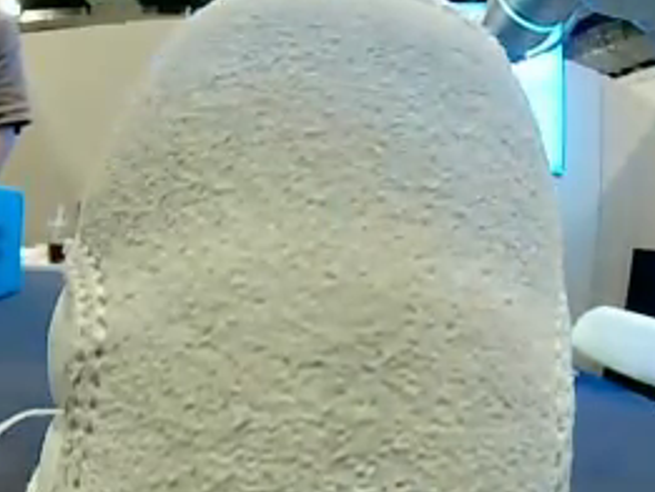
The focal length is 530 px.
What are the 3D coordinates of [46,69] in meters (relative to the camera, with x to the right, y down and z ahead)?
(-1.377, -0.954, 2.327)

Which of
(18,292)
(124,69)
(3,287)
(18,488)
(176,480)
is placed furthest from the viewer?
(124,69)

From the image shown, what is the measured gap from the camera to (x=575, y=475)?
23.5 cm

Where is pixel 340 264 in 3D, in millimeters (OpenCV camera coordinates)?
(1, 2, 57)

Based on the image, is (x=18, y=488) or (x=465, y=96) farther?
(x=18, y=488)

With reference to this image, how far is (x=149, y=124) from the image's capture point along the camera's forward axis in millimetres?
62

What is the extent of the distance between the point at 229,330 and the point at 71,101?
2.68m

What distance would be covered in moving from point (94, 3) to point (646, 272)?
560.1 cm

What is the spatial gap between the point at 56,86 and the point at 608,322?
8.299 ft

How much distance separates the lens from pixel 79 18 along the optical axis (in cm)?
510.3

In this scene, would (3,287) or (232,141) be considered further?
(3,287)

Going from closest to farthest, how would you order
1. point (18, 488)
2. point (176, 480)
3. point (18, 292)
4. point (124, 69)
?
1. point (176, 480)
2. point (18, 488)
3. point (18, 292)
4. point (124, 69)

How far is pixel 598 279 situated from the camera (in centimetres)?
243.4

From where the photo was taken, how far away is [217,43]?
2.54 inches

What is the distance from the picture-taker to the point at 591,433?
305 millimetres

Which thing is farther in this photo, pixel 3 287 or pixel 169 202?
pixel 3 287

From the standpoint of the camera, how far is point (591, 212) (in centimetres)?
241.7

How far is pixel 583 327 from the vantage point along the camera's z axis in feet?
4.36

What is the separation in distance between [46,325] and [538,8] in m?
0.61

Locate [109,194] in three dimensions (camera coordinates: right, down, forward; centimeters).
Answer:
(-2.6, -0.7, 6.1)

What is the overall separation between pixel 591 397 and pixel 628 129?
264.4 cm

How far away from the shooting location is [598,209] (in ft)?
7.97

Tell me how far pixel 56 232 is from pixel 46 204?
0.63 metres
